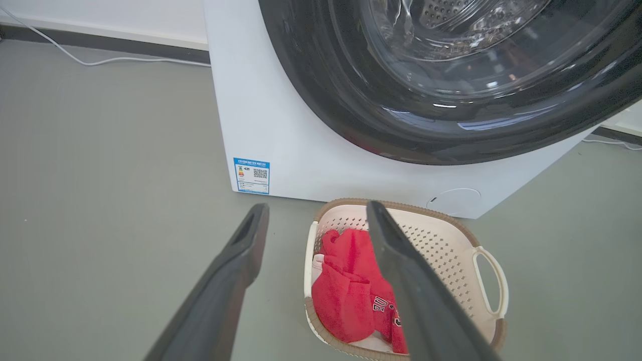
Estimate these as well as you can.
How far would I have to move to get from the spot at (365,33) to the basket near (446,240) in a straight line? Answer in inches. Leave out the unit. 14.1
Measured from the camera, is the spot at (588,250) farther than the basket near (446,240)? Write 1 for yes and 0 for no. 1
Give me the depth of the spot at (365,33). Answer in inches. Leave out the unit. 10.8
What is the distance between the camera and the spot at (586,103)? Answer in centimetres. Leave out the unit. 28.4
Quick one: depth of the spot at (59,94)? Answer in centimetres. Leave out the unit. 64.5
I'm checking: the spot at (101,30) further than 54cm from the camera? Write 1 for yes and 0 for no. 1
